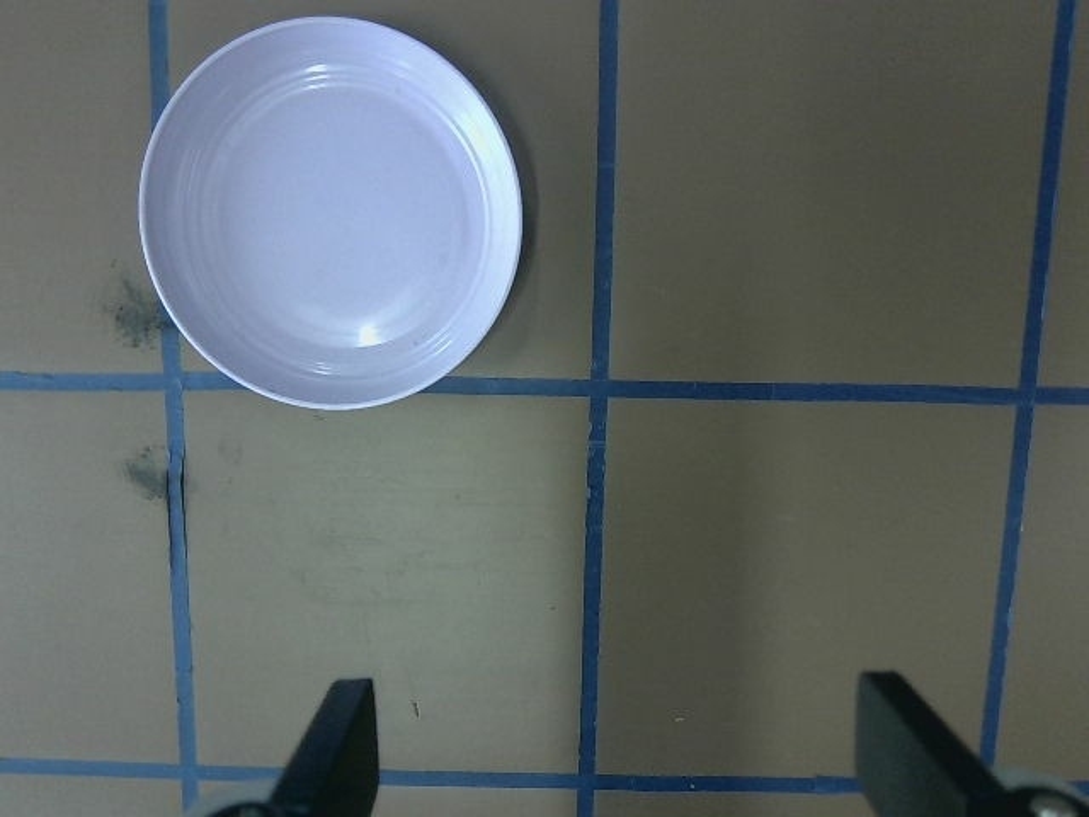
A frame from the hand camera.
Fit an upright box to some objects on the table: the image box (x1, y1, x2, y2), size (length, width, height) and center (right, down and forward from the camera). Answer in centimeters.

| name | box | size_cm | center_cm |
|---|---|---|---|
| white plate | [140, 17, 522, 408] | [19.2, 19.1, 2.3] | [-11.1, -10.0, 41.9] |

